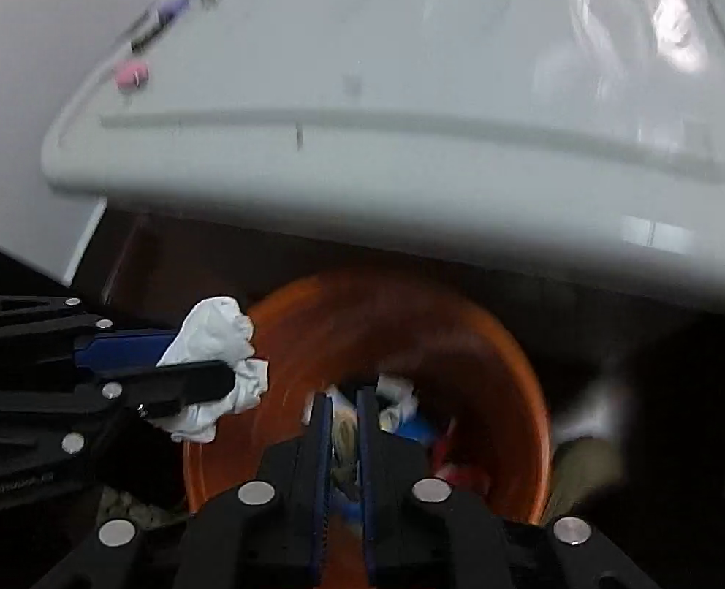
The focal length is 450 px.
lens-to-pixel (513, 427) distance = 29.2 cm.
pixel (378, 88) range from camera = 27.7 cm.
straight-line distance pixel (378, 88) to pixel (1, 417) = 27.5 cm.
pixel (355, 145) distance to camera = 25.7 cm.
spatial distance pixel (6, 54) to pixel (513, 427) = 79.1 cm.
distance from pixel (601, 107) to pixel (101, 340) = 29.5 cm.
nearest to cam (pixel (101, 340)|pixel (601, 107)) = Pixel (101, 340).
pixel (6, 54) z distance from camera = 44.1 cm.
